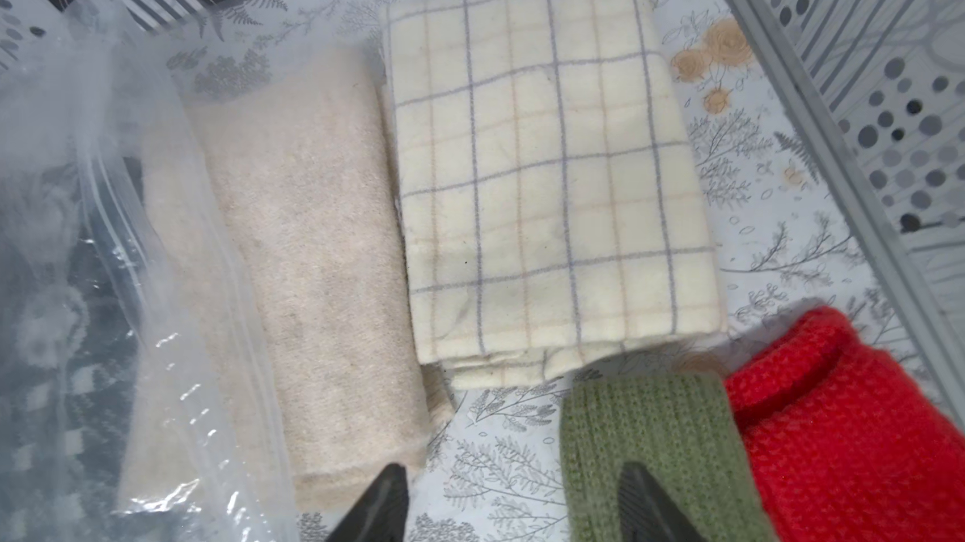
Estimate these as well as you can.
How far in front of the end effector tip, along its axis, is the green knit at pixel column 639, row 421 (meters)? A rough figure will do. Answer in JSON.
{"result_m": 0.10}
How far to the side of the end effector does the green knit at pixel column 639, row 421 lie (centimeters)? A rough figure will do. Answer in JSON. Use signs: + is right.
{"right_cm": 7}
